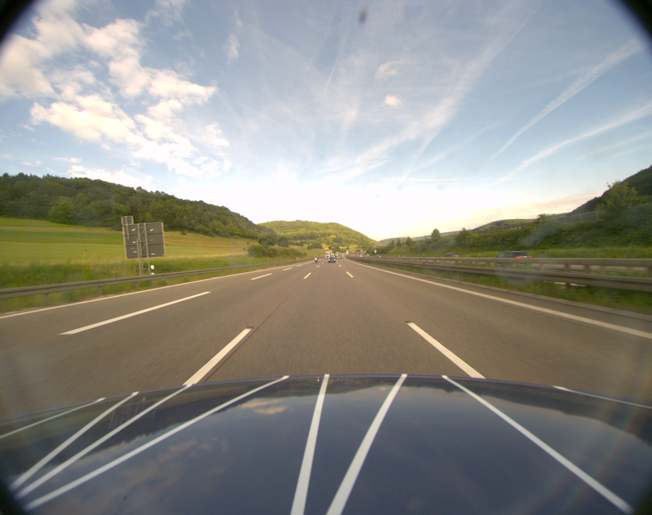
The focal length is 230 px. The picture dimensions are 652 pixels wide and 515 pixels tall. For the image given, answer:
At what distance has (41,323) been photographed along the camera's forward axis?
6.45 metres

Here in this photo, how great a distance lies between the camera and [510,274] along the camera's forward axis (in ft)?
29.1

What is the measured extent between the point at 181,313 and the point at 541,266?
39.0 ft

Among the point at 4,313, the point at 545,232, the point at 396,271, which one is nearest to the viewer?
the point at 4,313

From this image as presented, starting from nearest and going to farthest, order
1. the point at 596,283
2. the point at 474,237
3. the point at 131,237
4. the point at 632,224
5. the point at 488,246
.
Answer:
the point at 596,283 → the point at 131,237 → the point at 632,224 → the point at 488,246 → the point at 474,237

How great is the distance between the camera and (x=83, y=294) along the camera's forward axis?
1069 cm

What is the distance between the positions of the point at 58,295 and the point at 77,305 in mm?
677

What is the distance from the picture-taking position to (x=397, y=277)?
16041 millimetres

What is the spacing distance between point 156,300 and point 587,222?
6072 centimetres

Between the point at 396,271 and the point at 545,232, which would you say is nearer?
the point at 396,271

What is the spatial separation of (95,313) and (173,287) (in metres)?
6.90

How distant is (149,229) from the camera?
55.0ft

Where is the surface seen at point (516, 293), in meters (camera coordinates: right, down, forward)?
(6.95, 1.21, 8.41)

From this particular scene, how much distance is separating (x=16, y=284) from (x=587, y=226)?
67482 millimetres

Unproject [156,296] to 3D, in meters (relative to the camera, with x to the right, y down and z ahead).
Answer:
(-8.07, 1.71, 10.80)

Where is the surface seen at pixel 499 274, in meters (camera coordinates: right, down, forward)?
(7.10, 0.62, 9.42)

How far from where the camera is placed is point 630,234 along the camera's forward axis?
32.4 metres

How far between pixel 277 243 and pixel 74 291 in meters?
54.4

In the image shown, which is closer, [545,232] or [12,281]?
[12,281]

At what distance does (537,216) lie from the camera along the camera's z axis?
49070 mm

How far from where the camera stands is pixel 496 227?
6585 cm

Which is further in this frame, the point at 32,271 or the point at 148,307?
the point at 32,271

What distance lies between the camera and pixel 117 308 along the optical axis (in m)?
8.21
